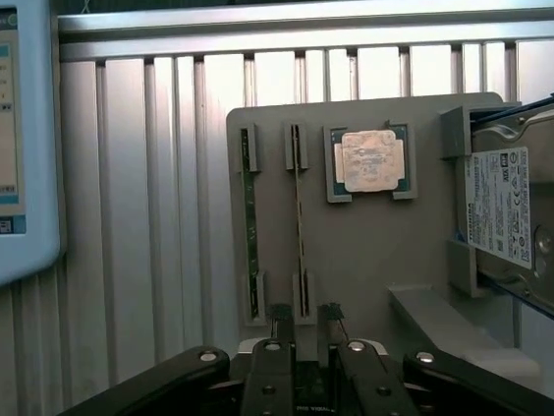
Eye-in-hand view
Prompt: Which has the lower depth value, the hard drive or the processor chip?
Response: The hard drive

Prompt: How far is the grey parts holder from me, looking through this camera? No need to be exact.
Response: 29 centimetres

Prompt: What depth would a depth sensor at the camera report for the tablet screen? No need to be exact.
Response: 28 centimetres

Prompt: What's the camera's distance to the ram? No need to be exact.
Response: 29 centimetres

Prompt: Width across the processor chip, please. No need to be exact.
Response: 4 centimetres

